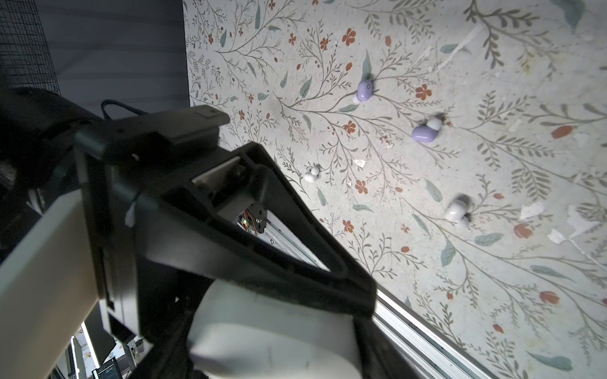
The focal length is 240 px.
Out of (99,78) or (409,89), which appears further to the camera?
(99,78)

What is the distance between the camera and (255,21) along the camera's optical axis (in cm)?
38.1

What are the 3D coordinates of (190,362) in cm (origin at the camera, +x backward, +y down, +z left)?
(-8.6, 5.9, 4.2)

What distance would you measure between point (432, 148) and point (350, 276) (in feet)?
0.72

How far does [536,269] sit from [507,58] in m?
0.17

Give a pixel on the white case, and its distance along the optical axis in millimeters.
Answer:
(271, 336), 70 millimeters

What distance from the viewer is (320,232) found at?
100 mm

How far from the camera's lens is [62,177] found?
97 mm

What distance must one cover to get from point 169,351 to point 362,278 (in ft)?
0.22

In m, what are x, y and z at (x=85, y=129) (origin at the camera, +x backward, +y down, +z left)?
(-0.065, -0.017, 0.065)

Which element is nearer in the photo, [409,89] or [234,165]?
[234,165]

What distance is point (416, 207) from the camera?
11.44 inches

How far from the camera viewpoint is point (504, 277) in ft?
0.83

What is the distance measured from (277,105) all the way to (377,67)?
0.17 metres

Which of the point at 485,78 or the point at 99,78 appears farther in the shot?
the point at 99,78

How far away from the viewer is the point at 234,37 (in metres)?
0.43

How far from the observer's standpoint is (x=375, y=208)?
327 millimetres

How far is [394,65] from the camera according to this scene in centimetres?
26.5
